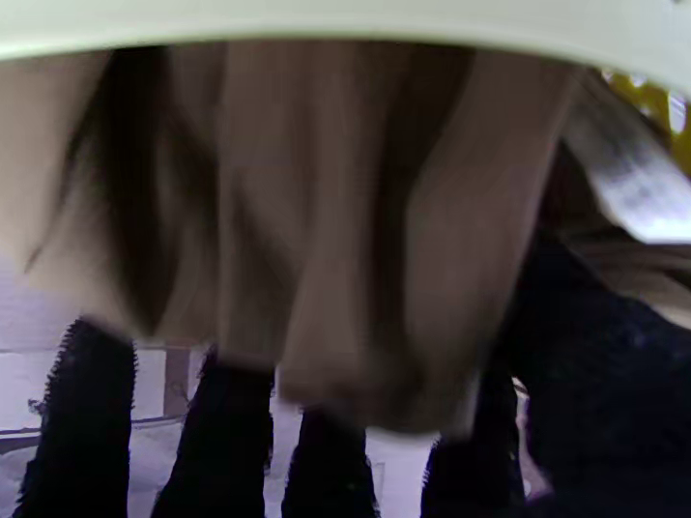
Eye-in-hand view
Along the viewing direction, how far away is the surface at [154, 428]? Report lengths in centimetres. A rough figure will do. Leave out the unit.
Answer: 24
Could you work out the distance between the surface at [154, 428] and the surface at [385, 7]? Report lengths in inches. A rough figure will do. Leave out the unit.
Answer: 9
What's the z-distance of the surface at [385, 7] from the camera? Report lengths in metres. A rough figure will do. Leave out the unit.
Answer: 0.05
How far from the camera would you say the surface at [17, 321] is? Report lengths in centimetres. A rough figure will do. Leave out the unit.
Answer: 22
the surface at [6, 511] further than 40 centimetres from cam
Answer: No
